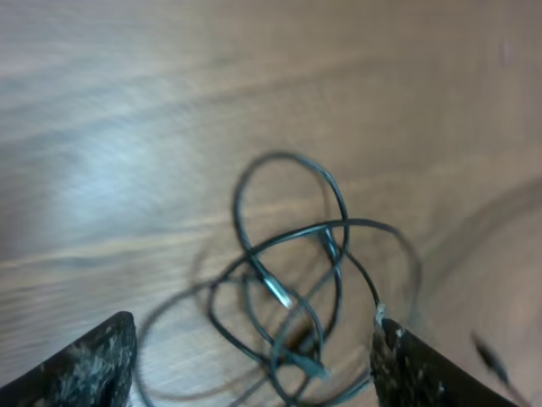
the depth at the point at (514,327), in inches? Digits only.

20.4

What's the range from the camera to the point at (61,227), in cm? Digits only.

22.9

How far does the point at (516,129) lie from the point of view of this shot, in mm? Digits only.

512

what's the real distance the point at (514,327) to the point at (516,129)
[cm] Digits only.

27.5

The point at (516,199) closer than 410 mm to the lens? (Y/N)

N

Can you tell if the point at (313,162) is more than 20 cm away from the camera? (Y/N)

Y

